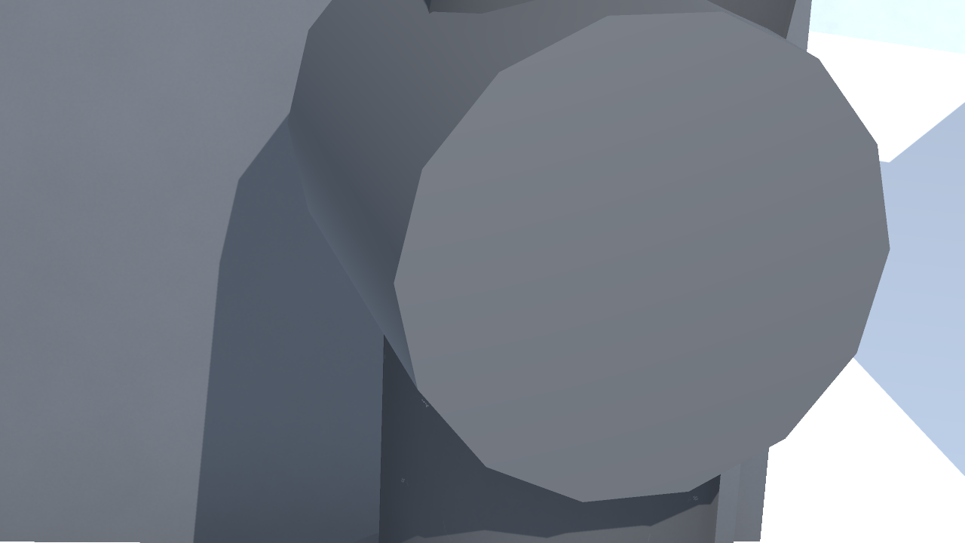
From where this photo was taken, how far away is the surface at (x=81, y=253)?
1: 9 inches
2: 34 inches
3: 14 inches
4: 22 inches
4: 22 inches

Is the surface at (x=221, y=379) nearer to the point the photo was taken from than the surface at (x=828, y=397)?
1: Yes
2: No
1: Yes

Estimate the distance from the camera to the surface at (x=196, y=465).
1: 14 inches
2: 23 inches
2: 23 inches

